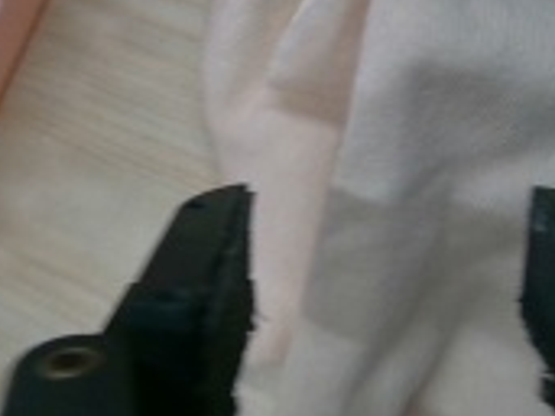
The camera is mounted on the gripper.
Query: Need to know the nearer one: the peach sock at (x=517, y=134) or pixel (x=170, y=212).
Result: the peach sock at (x=517, y=134)
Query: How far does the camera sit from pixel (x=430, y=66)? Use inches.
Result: 5.2 inches
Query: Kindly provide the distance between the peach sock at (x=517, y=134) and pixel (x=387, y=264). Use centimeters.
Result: 3.6 centimeters
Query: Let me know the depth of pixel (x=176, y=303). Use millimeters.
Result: 73 millimeters
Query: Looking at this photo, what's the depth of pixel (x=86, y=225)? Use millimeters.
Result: 169 millimeters
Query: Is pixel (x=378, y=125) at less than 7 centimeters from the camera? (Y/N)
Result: N
